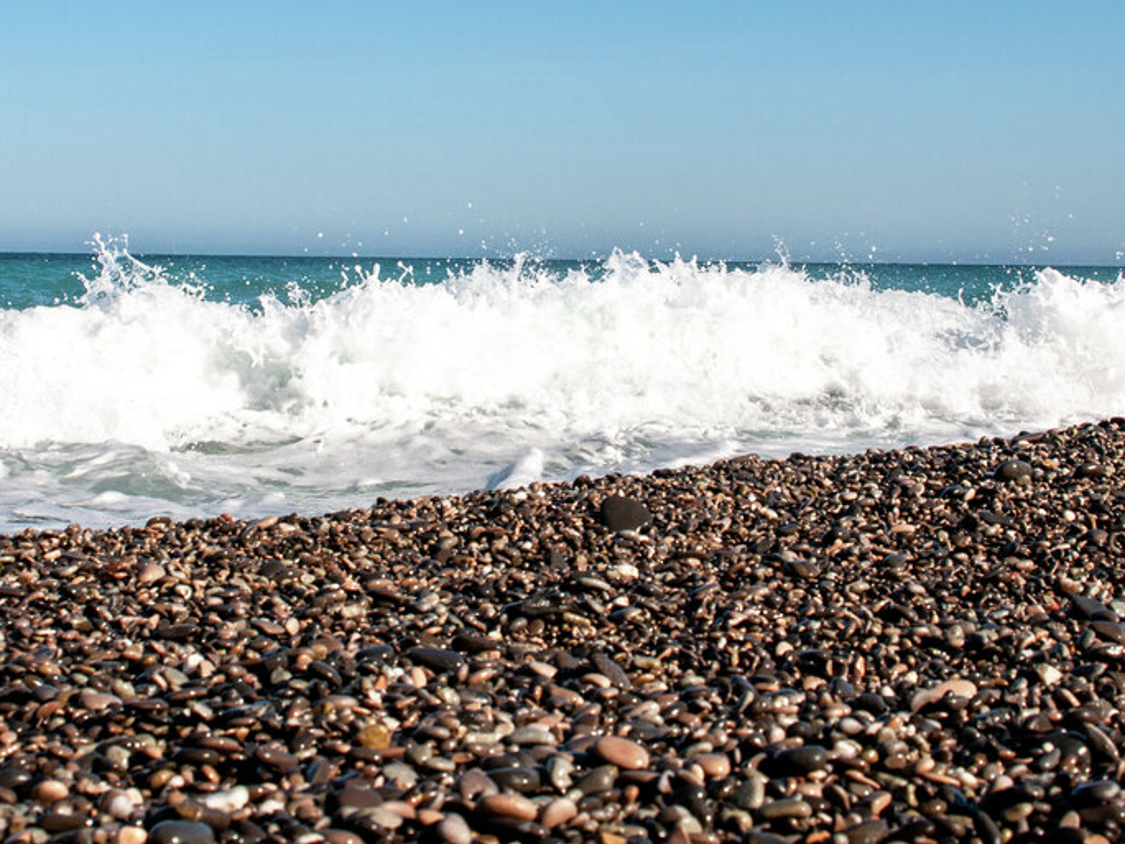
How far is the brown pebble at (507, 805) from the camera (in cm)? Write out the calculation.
Edges: (477, 804), (538, 811)
True span: about 15.1 cm
Span in the image = sqrt((538 - 477)^2 + (811 - 804)^2) = 61 px
Focal length: about 1330 px
Depth = focal length * true span / span in the image = 1330 * 15.1 / 61 = 329.2 cm
